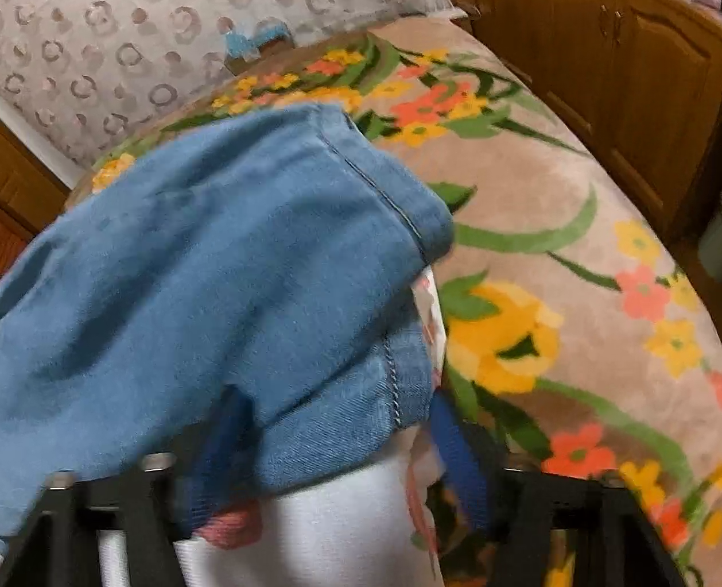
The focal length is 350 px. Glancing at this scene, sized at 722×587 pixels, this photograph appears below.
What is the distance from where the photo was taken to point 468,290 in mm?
414

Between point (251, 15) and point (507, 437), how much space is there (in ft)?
6.025

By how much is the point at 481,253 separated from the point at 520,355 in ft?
0.464

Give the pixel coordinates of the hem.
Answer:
[412,378]

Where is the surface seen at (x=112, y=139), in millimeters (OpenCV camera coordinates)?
(-1380, -884, 1513)

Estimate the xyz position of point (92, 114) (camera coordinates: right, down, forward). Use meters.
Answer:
(-1.427, -0.992, 1.334)

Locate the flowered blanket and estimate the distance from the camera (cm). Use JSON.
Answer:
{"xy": [597, 255], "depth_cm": 38.5}

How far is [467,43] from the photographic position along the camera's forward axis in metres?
0.746

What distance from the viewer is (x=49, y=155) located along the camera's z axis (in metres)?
1.381

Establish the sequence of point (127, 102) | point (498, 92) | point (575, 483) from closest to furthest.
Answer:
point (575, 483)
point (498, 92)
point (127, 102)

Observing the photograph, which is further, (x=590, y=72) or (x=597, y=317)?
(x=590, y=72)

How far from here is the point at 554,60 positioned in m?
0.926

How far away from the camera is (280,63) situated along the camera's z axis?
0.960 m

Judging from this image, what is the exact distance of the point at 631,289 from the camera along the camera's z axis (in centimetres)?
34.9

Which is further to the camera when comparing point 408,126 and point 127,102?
point 127,102

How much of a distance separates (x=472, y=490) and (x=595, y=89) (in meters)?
1.250

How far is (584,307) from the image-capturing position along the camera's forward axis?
36.0 centimetres

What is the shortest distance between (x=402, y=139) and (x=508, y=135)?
0.188 meters

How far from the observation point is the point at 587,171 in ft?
1.478
